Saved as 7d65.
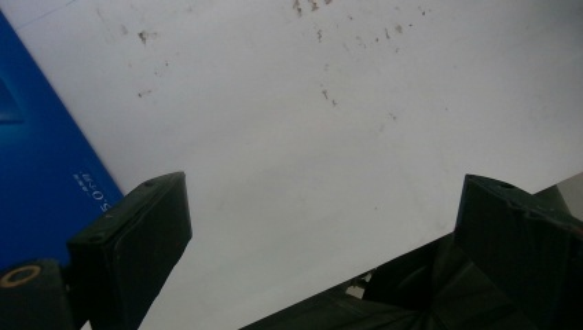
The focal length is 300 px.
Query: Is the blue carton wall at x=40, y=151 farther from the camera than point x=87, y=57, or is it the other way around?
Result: point x=87, y=57
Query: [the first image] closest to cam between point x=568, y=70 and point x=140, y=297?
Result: point x=140, y=297
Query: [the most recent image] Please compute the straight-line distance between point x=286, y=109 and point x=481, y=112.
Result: 16.6 cm
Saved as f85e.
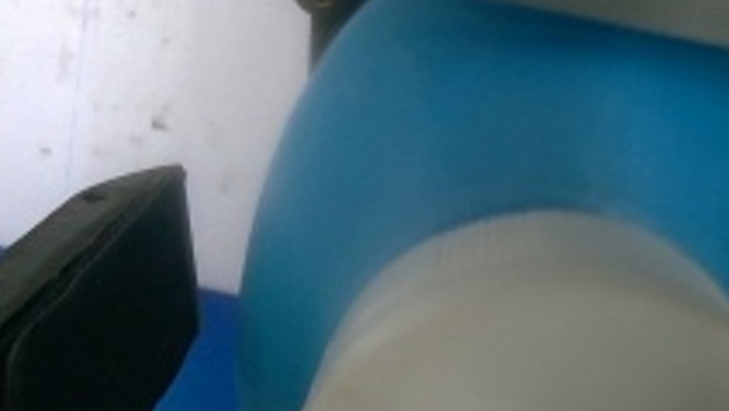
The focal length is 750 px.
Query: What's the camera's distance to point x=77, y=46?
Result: 35.9 cm
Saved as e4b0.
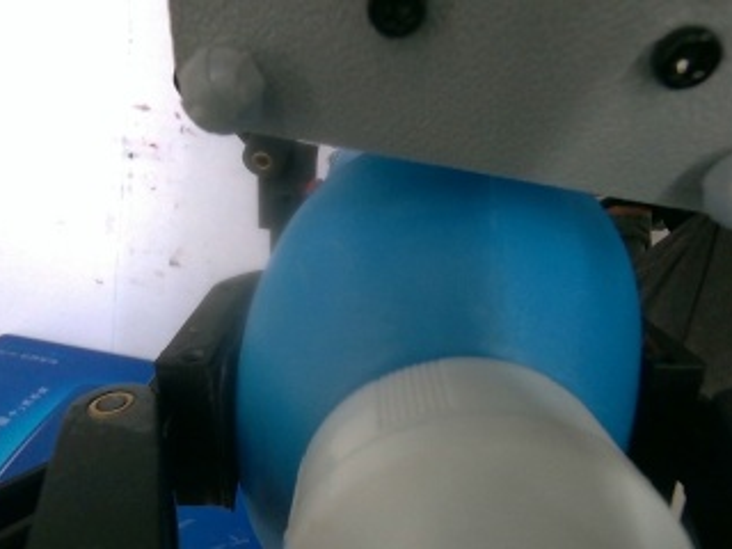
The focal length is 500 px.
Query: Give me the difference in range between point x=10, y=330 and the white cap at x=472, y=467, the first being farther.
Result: 31.6 cm
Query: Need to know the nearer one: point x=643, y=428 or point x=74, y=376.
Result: point x=643, y=428
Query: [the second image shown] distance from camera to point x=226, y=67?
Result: 35.3 cm
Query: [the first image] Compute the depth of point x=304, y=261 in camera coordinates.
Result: 26.8 cm
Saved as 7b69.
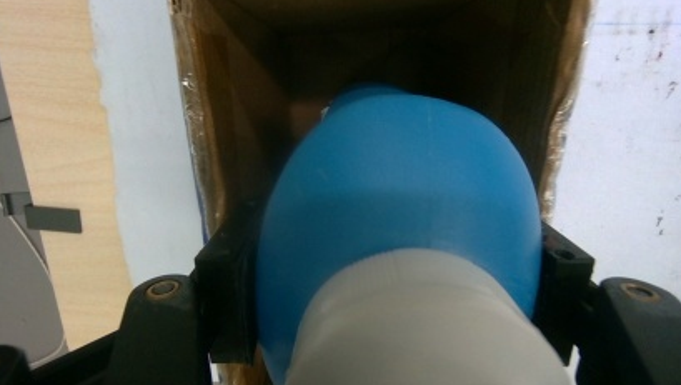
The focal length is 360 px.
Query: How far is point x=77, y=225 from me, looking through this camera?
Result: 30.2 cm
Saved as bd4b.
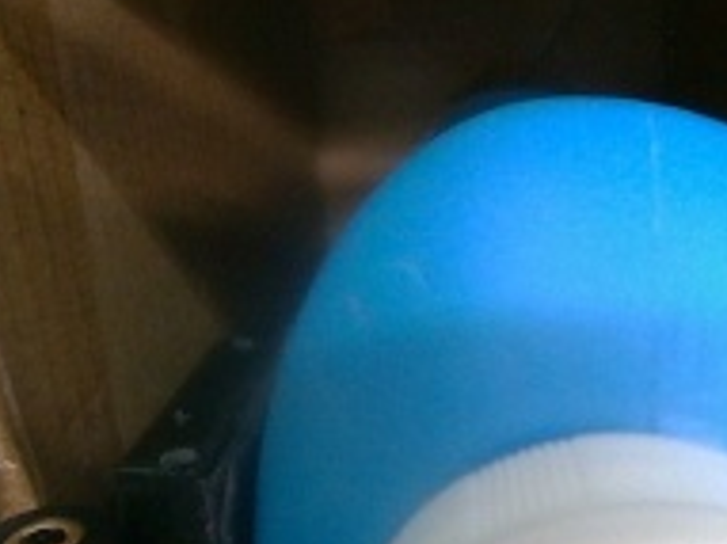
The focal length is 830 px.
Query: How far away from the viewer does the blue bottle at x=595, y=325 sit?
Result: 6.3 cm
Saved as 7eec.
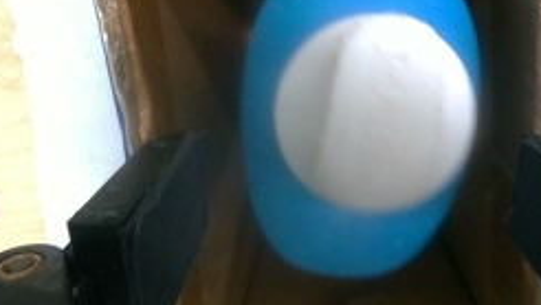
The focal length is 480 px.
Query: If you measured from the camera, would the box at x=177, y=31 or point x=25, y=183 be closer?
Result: the box at x=177, y=31
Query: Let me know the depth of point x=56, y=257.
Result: 6.8 cm
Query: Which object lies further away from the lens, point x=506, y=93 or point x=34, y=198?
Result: point x=34, y=198
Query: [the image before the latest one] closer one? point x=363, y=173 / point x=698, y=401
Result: point x=698, y=401
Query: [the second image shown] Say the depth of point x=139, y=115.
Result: 36.7 cm
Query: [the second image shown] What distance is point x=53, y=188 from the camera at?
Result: 38.4 cm
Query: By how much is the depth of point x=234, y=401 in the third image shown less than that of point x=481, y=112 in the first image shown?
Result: 17.3 cm
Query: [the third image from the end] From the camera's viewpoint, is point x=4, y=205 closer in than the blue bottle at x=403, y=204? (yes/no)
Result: no
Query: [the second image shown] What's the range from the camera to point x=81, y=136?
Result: 37.4 cm
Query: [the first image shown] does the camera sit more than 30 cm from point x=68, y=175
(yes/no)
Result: no
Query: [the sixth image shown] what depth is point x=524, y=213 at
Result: 8.7 cm
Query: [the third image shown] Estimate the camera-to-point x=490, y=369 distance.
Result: 6.0 cm
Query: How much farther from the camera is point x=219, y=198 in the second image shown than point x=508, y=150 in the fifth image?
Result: 30.8 cm
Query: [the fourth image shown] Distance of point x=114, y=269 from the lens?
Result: 31.2 cm
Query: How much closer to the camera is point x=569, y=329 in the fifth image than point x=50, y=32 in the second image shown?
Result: 29.6 cm
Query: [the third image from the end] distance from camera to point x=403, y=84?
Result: 24.8 cm
